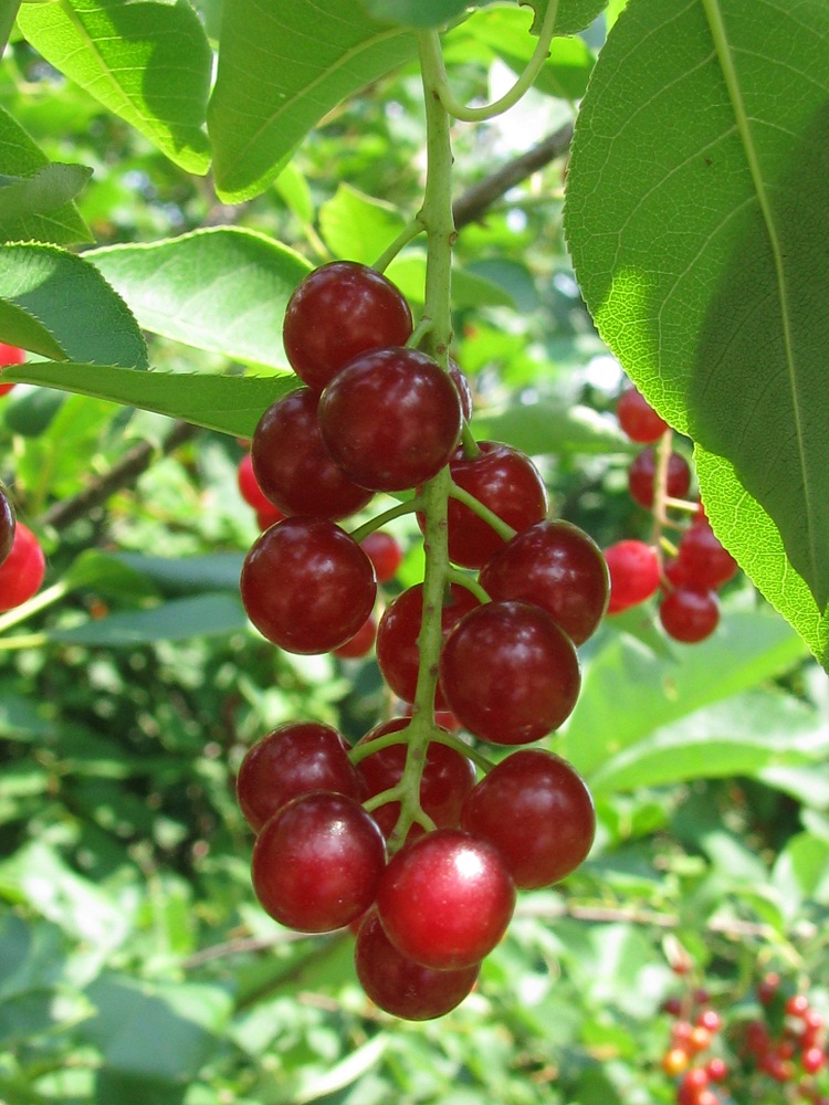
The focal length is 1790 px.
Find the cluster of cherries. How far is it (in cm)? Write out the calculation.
Pixel: (485, 671)
Opposite edges: (375, 273), (441, 1013)
Apparent span = sqrt((441 - 375)^2 + (1013 - 273)^2) = 743 px
Actual span ≈ 5.3 cm
Depth = focal length * actual span / apparent span = 1790 * 5.3 / 743 = 12.8 cm
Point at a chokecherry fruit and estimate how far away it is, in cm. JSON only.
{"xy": [390, 419], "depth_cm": 12.2}
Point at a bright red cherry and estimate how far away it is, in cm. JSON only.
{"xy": [446, 900], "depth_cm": 11.8}
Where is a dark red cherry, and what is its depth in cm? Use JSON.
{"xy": [342, 319], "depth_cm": 13.1}
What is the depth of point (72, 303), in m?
0.134
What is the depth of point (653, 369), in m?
0.138
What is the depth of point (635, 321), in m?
0.139
